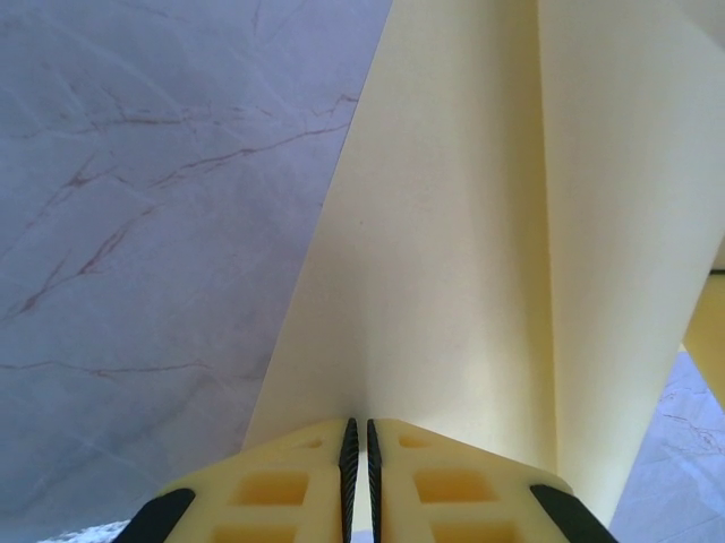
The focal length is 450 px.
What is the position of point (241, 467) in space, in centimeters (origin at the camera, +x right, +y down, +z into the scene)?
(-1.8, 3.0, 6.9)

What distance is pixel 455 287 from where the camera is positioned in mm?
90

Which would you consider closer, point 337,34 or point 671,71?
point 337,34

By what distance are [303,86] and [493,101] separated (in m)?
0.035

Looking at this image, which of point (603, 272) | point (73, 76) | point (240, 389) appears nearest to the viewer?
point (73, 76)

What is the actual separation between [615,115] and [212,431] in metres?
0.101

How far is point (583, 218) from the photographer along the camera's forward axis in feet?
0.317

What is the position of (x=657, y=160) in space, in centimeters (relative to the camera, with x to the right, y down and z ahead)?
(6.9, -2.6, 10.0)

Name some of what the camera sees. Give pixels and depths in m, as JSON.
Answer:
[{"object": "sheet", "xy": [476, 249], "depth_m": 0.089}]

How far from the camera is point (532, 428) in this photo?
114 mm

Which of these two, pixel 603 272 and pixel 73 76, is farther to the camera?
pixel 603 272

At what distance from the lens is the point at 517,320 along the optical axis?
100mm

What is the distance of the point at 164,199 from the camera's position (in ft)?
0.207

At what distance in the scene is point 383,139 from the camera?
74 millimetres

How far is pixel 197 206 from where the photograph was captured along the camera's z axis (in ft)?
0.214

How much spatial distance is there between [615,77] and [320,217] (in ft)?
0.219

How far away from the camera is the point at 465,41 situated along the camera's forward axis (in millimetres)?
74

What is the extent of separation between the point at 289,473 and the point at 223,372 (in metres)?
0.020
